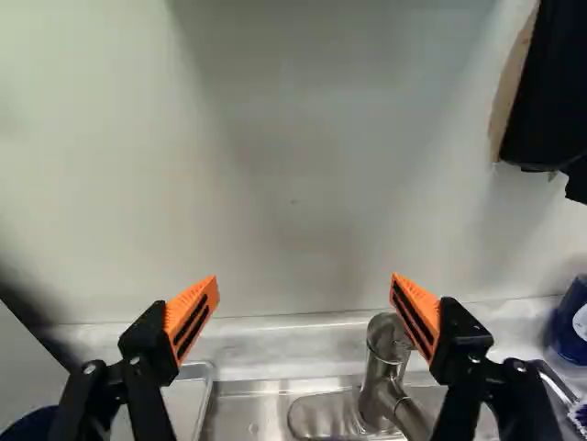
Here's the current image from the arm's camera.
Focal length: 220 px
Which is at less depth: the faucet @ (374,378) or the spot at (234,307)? The faucet @ (374,378) sits closer.
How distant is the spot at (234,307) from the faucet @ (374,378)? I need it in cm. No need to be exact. Approximately 23cm.
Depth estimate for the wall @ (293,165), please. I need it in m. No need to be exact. Estimated at 0.26m.
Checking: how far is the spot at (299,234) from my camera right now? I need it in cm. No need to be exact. That's 30cm.
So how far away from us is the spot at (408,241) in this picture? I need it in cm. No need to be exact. 31cm from the camera.
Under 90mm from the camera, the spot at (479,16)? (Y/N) N.
